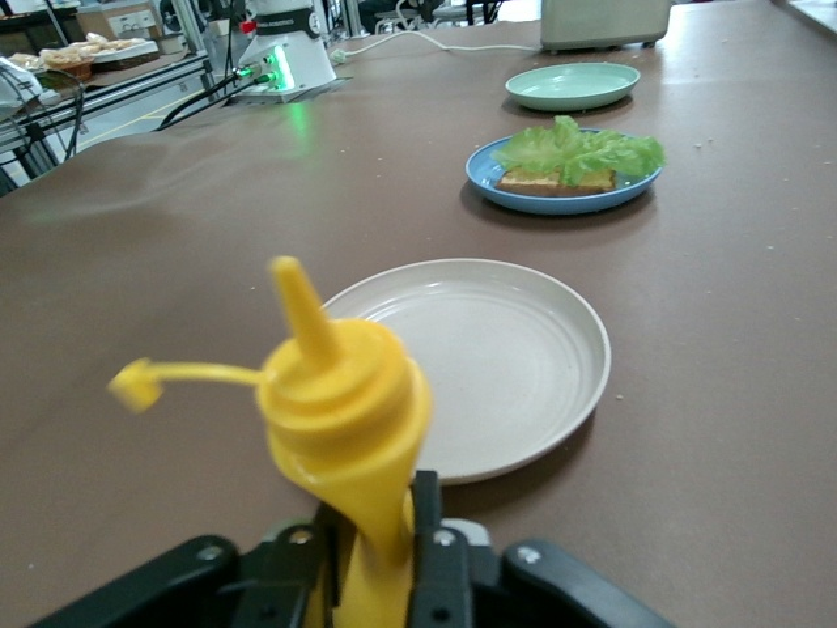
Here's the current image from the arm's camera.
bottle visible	true
